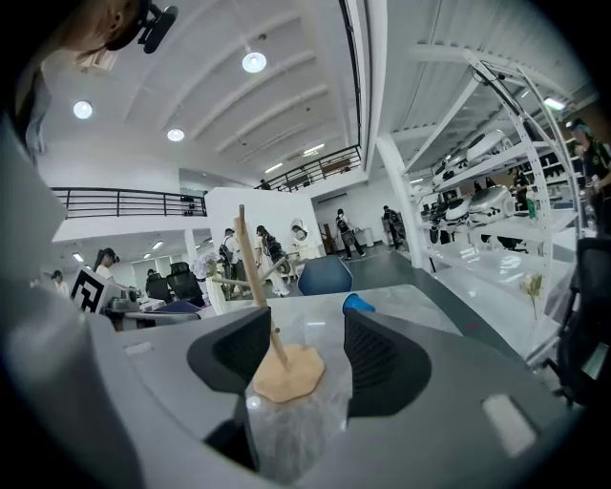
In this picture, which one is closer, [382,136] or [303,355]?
[303,355]

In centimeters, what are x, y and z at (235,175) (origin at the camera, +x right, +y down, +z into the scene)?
(-375.4, -333.1, 683.6)

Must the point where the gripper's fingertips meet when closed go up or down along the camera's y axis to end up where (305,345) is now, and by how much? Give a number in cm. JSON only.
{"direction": "down", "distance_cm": 22.6}

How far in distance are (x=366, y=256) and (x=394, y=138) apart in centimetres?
312.9

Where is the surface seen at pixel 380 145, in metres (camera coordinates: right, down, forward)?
(1.267, -1.586, 2.066)

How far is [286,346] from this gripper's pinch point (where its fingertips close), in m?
0.327

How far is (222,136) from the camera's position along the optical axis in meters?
4.964

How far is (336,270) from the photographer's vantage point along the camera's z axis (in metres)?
1.143

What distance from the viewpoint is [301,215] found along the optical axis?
12.036 feet

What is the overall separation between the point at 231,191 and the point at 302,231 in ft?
9.224

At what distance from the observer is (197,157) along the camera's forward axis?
15.792ft

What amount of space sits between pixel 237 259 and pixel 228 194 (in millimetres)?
2435

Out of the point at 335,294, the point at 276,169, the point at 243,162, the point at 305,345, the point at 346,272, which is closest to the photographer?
the point at 305,345

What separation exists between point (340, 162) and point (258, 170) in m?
5.813

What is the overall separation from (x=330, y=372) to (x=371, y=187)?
573.5 centimetres

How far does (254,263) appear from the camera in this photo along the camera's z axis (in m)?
0.249

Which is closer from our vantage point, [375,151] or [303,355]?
[303,355]

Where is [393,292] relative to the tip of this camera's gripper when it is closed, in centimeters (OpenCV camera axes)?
(32.0, 14.3, 34.7)

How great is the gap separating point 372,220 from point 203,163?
745.0 centimetres

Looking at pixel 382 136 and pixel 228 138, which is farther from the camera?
pixel 228 138

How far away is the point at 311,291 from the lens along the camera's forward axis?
115.5 centimetres

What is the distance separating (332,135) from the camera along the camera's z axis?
22.026ft

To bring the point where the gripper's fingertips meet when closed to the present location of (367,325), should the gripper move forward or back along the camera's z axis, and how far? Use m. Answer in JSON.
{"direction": "back", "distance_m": 0.038}

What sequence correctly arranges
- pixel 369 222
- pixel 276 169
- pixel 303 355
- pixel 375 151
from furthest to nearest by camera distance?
pixel 276 169
pixel 369 222
pixel 375 151
pixel 303 355

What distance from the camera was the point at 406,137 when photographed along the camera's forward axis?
88.01 inches

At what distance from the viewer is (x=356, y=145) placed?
4.446 metres

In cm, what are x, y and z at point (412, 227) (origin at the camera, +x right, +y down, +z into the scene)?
(168.8, -16.6, 198.4)
